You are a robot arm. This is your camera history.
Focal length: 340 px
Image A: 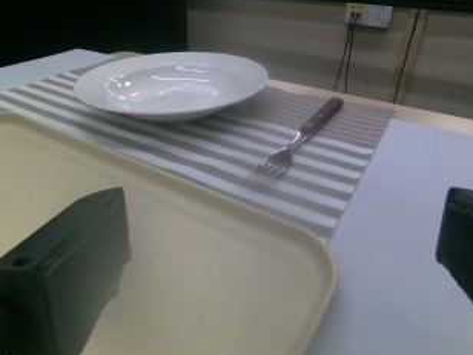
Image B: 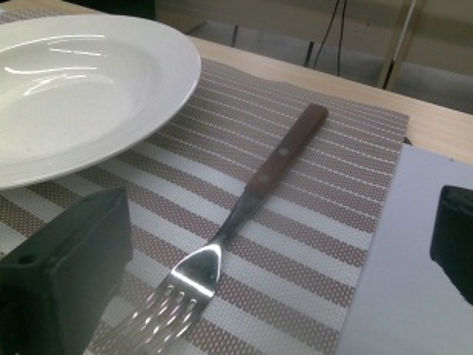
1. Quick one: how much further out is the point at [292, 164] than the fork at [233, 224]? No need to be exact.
Around 0.03 m.
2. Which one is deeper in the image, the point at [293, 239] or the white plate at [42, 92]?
The white plate at [42, 92].
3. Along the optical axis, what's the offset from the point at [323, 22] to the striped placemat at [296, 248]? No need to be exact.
Around -1.06 m.
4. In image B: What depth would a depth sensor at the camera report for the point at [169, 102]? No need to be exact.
Around 0.20 m.
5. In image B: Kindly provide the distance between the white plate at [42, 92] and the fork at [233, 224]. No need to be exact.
Around 0.19 m.
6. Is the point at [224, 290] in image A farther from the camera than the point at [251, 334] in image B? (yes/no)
Yes.
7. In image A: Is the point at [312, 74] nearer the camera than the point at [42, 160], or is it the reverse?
The point at [42, 160].
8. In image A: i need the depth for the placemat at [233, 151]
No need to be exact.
Around 0.31 m.
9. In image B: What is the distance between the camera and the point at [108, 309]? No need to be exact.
Around 0.15 m.
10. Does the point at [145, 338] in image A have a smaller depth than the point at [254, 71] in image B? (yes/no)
Yes.
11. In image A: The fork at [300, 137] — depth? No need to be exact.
Around 0.33 m.
